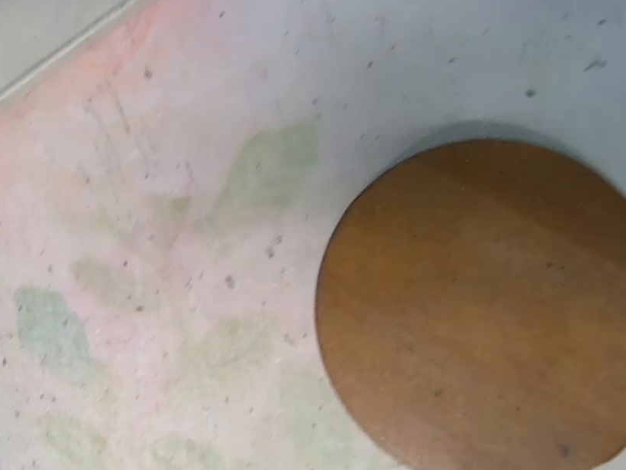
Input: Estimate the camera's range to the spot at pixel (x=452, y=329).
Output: 0.185 m.
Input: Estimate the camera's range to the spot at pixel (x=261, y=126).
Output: 0.202 m.
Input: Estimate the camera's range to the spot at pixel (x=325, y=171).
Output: 0.200 m.
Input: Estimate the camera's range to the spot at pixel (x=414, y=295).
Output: 0.186 m.
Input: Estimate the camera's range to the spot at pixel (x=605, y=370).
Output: 0.177 m.
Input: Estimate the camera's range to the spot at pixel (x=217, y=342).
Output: 0.205 m.
